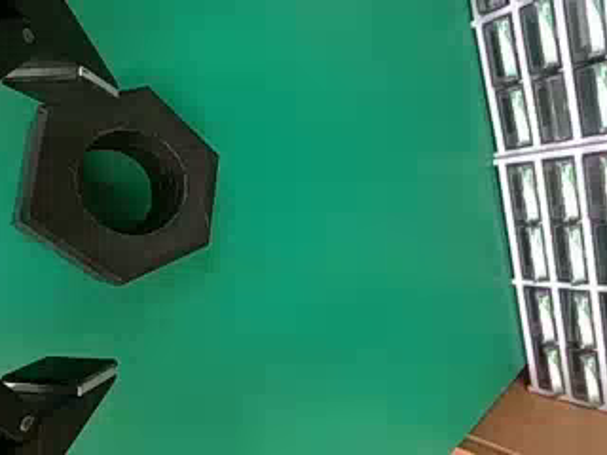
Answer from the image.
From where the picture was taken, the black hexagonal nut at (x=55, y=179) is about 175 mm away.
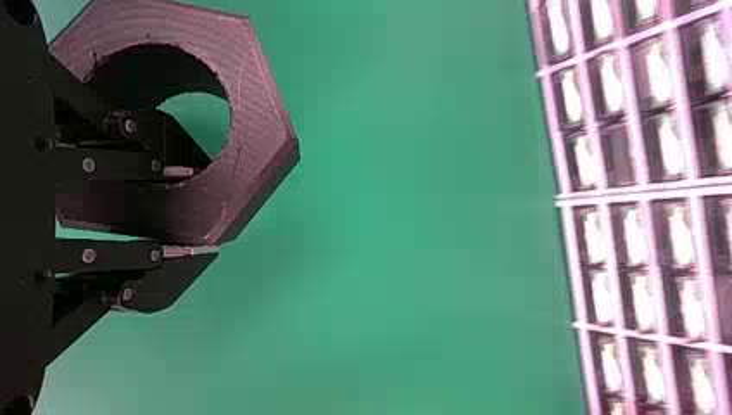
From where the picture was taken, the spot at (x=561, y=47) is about 447 mm away.
